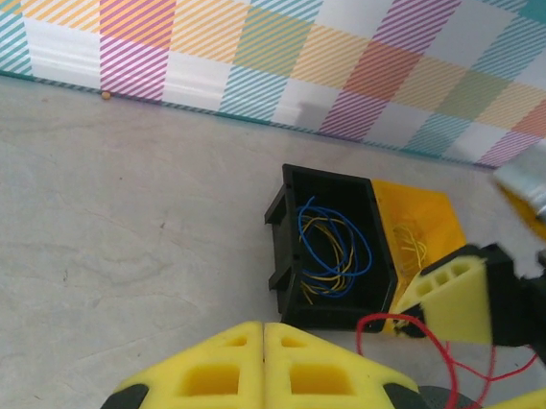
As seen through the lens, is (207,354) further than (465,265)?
No

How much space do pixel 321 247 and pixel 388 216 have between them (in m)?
0.091

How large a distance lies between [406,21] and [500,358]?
1.512 ft

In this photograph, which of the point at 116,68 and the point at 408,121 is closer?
the point at 116,68

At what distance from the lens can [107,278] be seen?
381 millimetres

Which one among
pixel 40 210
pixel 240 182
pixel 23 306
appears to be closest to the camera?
pixel 23 306

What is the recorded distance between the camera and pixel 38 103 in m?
0.475

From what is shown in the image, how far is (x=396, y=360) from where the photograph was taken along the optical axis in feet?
1.452

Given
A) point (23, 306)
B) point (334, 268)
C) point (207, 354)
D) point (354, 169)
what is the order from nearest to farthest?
point (207, 354) → point (23, 306) → point (334, 268) → point (354, 169)

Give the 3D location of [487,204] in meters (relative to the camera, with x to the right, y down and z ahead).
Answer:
(0.385, 0.001, 0.682)

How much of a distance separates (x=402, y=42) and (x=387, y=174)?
205mm

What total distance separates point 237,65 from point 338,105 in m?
0.178

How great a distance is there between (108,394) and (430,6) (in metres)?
0.575

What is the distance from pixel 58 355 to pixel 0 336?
5.2cm

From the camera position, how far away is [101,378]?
1.083 feet

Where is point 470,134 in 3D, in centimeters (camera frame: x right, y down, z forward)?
(36.5, -12.9, 70.2)

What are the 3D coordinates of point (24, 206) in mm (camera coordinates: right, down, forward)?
(-267, 3, 393)

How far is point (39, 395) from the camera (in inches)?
12.13

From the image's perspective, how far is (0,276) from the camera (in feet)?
1.139

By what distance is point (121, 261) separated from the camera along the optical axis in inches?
15.59

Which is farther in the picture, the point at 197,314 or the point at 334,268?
the point at 334,268

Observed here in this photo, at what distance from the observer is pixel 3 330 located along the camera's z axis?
324 mm

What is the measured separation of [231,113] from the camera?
600 millimetres
